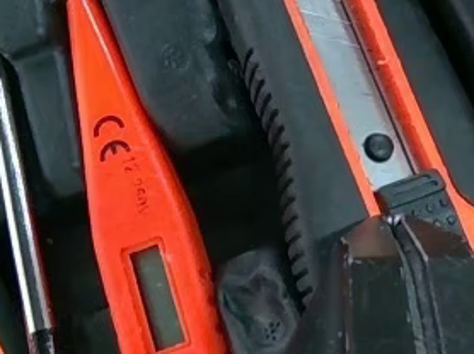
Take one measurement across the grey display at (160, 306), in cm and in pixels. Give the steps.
Actual span ≈ 1.7 cm
Edges: (145, 250), (171, 347)
Apparent span = sqrt((171 - 145)^2 + (347 - 250)^2) = 100 px
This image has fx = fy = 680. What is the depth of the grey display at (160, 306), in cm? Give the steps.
Distance = focal length * actual span / apparent span = 680 * 1.7 / 100 = 11.6 cm
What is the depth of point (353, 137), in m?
0.112
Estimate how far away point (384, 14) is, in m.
0.118
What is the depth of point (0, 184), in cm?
12.1
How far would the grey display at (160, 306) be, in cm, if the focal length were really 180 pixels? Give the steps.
Distance = focal length * actual span / apparent span = 180 * 1.7 / 100 = 3.1 cm
